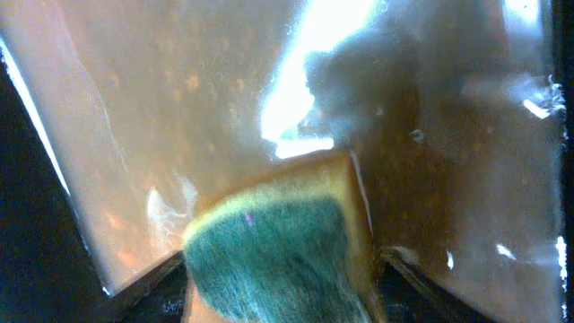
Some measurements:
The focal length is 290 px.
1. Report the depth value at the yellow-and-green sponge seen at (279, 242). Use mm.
82 millimetres
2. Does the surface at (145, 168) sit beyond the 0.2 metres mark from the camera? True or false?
False
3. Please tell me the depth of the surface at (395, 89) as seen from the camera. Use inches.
3.3 inches
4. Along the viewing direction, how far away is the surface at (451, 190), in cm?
8.8 centimetres
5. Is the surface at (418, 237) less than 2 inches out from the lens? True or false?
False
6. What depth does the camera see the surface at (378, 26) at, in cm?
8.0 centimetres
